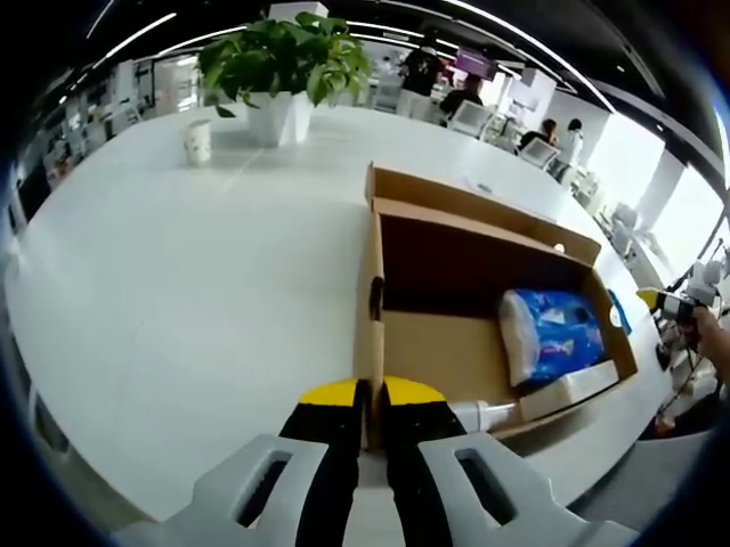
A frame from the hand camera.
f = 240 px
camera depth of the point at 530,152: 219cm
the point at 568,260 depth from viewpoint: 20cm
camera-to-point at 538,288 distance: 23cm
